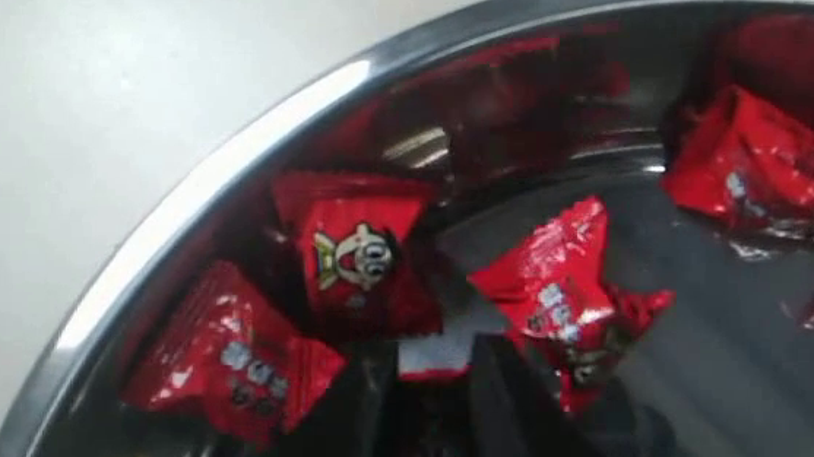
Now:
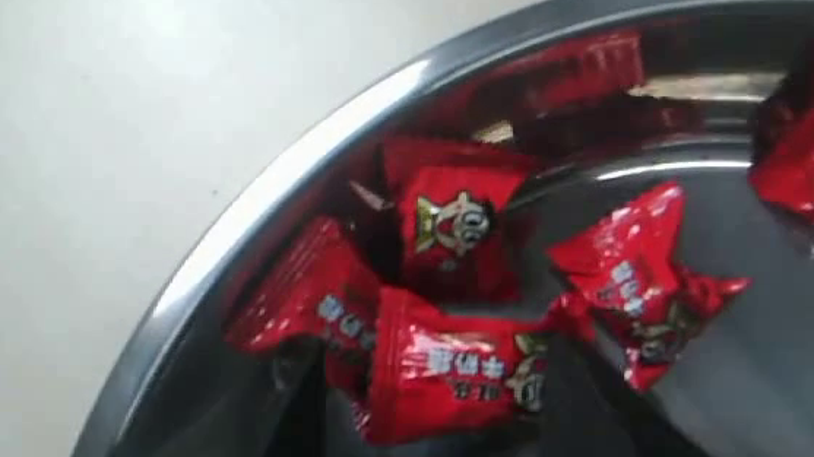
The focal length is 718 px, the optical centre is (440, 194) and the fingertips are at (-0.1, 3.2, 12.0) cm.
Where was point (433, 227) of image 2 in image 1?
[334, 262]
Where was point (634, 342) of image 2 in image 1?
[568, 368]
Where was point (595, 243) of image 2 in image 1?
[520, 265]
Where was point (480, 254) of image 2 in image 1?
[390, 287]
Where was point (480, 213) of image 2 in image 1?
[381, 245]
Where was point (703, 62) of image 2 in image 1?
[605, 71]
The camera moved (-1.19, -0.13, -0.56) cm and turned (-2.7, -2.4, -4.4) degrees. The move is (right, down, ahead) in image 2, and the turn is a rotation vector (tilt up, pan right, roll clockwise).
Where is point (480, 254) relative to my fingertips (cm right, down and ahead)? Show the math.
Same point in image 1: (390, 287)
Lens distortion: small
With the camera's turn undone = (390, 287) rotated by (2.7, 2.4, 4.4) degrees = (415, 250)
Parallax in x = 415 - 480 = -65 px
Pixels from centre = 415 - 440 = -25 px
Depth = (focal length * move right - pixels from centre * move ahead) / parallax = (718 * (-1.19) - (-25) * (-0.56)) / (-65) = (-854.42 - 14) / (-65) = -868.42 / (-65) = 13.4 cm
Right of the camera = (x - centre x) * depth / focal length = (480 - 440) * 13.4 / 718 = 0.7 cm
Down from the camera = (y - centre y) * depth / focal length = (254 - 194) * 13.4 / 718 = 1.1 cm
From the fingertips = (right, down, depth) - fingertips = (0.7, 1.1, 13.4) - (-0.1, 3.2, 12.0) = (0.8, -2.1, 1.4) cm
Between the fingers? no
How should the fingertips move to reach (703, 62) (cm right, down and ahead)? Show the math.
Same point in image 1: (605, 71)
Lens distortion: small
With the camera's turn undone = (605, 71) rotated by (2.7, 2.4, 4.4) degrees = (649, 49)
Parallax in x = 649 - 703 = -54 px
Pixels from centre = 649 - 440 = 209 px
Depth = (focal length * move right - pixels from centre * move ahead) / parallax = (718 * (-1.19) - 209 * (-0.56)) / (-54) = (-854.42 - (-117.04)) / (-54) = -737.38 / (-54) = 13.7 cm
Right of the camera = (x - centre x) * depth / focal length = (703 - 440) * 13.7 / 718 = 5.0 cm
Down from the camera = (y - centre y) * depth / focal length = (62 - 194) * 13.7 / 718 = -2.5 cm
From the fingertips = (right, down, depth) - fingertips = (5.0, -2.5, 13.7) - (-0.1, 3.2, 12.0) = (5.1, -5.7, 1.7) cm
Between the fingers? no
